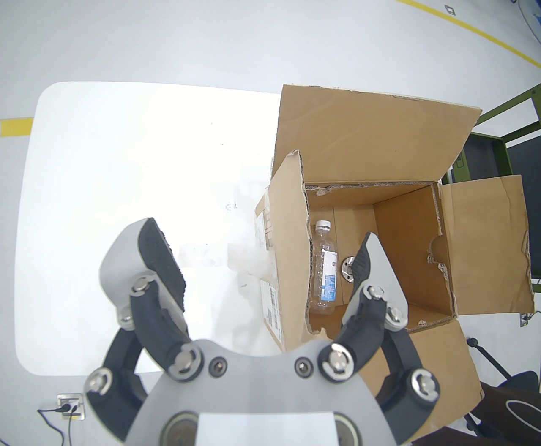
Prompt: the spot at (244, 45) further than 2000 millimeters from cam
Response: no

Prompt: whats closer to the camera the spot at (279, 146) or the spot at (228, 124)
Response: That would be the spot at (279, 146).

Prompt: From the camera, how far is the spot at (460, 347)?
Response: Looks like 291 millimeters.

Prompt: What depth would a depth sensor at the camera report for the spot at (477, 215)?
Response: 316 millimeters from the camera.

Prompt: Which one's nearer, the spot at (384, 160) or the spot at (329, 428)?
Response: The spot at (329, 428) sits closer.

